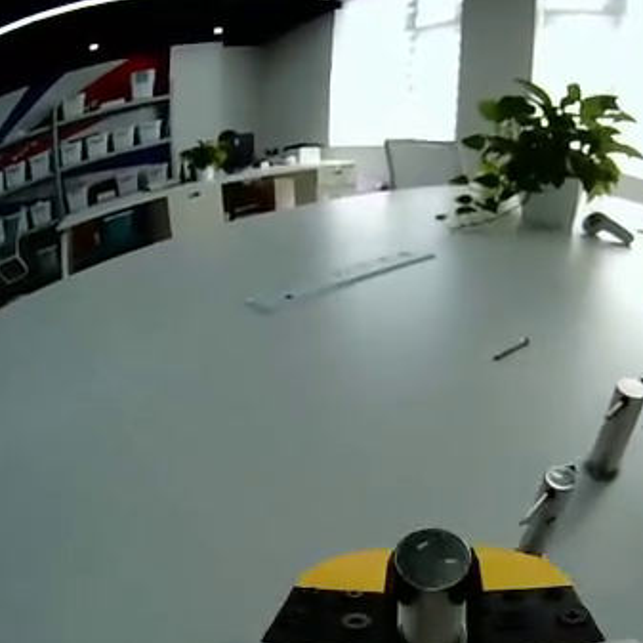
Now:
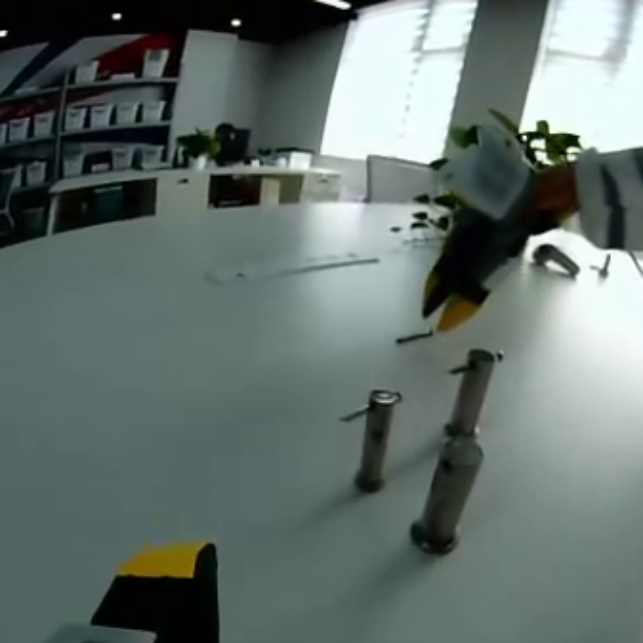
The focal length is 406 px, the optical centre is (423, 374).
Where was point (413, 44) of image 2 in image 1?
[405, 23]
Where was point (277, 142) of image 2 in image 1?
[283, 140]
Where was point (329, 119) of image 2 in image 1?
[332, 109]
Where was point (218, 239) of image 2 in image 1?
[249, 258]
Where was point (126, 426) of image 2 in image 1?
[203, 534]
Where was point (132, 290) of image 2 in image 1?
[166, 336]
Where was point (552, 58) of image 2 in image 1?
[551, 17]
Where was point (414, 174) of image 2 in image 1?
[437, 153]
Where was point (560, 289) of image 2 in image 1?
[617, 260]
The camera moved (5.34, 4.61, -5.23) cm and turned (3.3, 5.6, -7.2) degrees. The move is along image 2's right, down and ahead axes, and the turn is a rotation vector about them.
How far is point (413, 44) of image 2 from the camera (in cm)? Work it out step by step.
In image 1: (405, 23)
Lens distortion: too large to triangulate
Depth ≈ 276.7 cm
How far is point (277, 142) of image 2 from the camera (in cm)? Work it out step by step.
In image 1: (283, 140)
Lens distortion: too large to triangulate
Depth ≈ 422.3 cm
